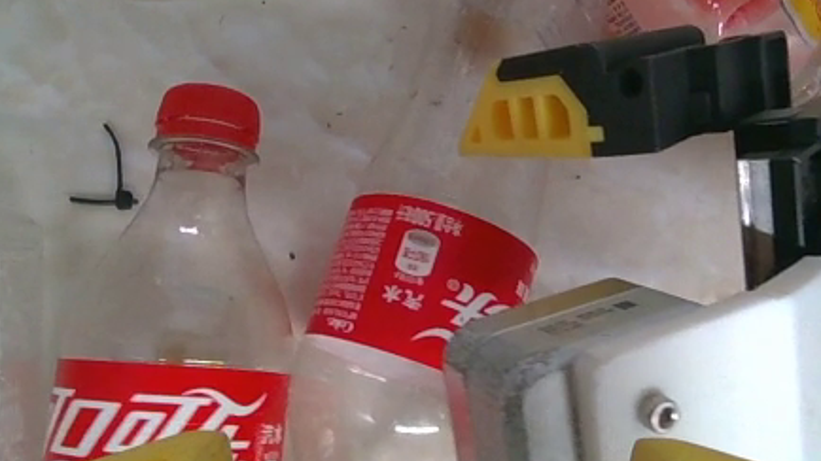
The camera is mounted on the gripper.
Report the longest visible dimension of the red cap seen at (197, 110). Measure in cm. Digits only.
=> 2.8
Give your best guess for how wide the red cap seen at (197, 110) is. Measure in cm. Digits only.
=> 1.6
Report the depth value at the red label seen at (420, 269). Measure in cm. Digits only.
=> 21.2
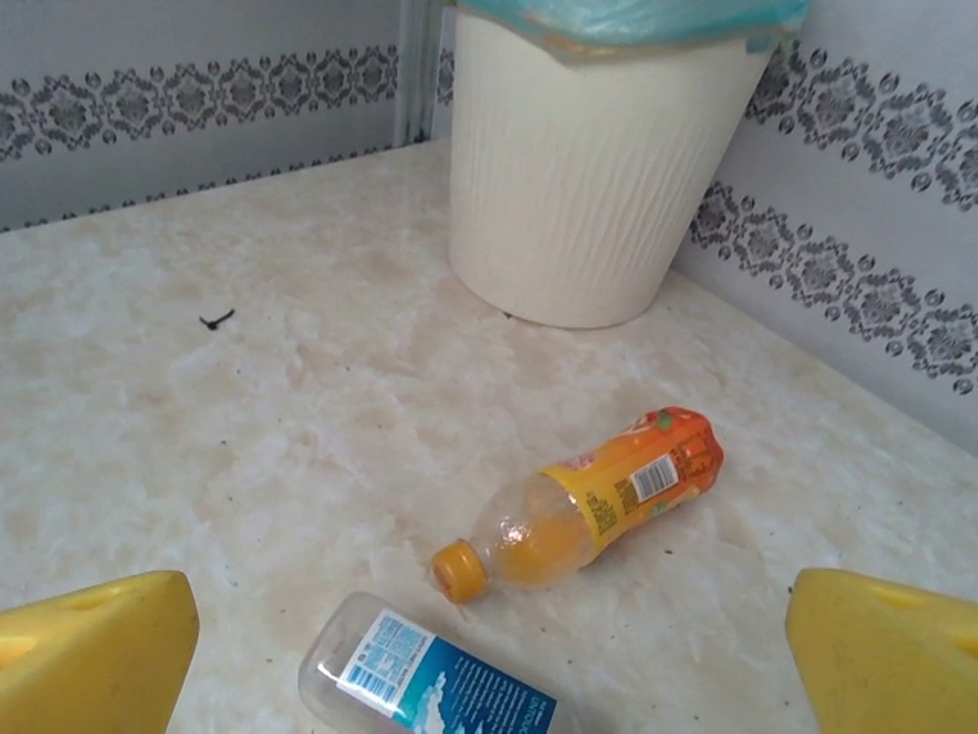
Give your best guess for how wide the orange-juice bottle is. Measure in cm. Digits only.
=> 5.5
Report the depth value at the label seen at (663, 459). Measure in cm. Digits only.
=> 37.5
